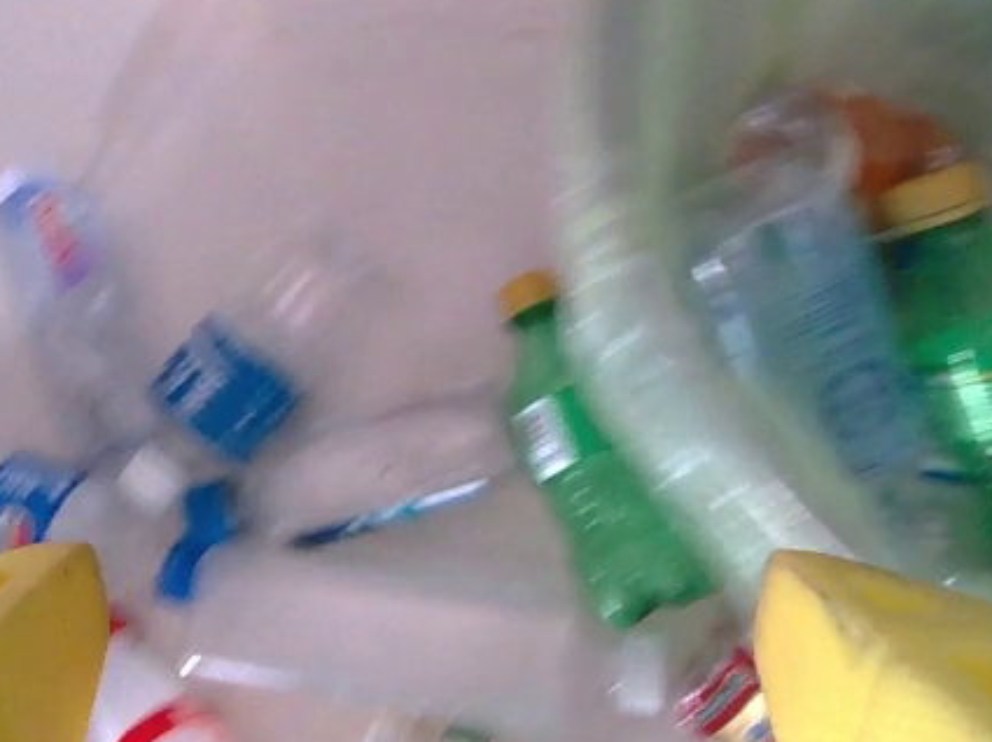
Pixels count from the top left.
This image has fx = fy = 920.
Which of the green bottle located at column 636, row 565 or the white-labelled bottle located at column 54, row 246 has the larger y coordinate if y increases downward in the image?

the green bottle

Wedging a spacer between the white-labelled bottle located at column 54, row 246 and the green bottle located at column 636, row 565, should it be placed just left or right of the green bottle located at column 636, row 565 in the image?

left

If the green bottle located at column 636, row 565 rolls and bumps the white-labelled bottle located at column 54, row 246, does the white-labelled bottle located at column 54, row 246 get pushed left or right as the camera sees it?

left

